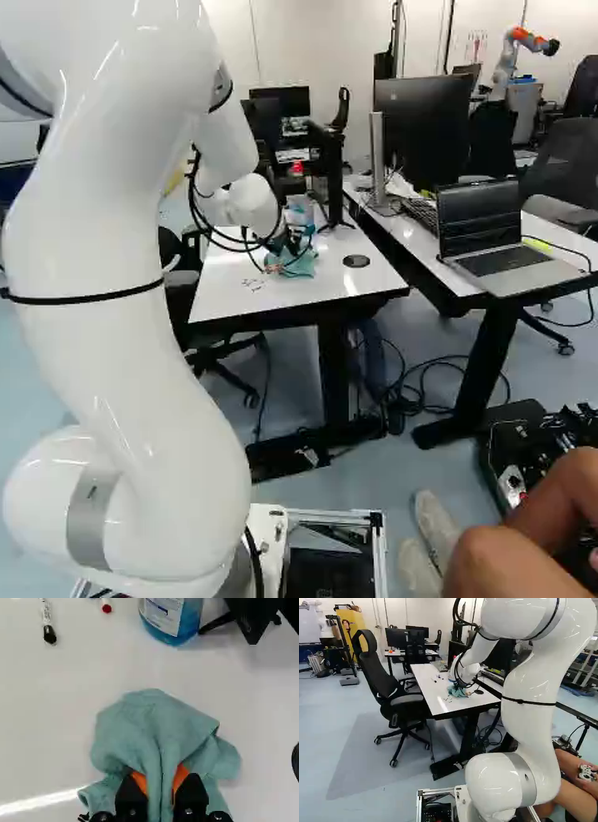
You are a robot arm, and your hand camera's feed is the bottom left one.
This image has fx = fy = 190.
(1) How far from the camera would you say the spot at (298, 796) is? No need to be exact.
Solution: 20 cm
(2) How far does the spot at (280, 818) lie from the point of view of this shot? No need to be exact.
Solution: 19 cm
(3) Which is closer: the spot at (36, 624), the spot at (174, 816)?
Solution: the spot at (174, 816)
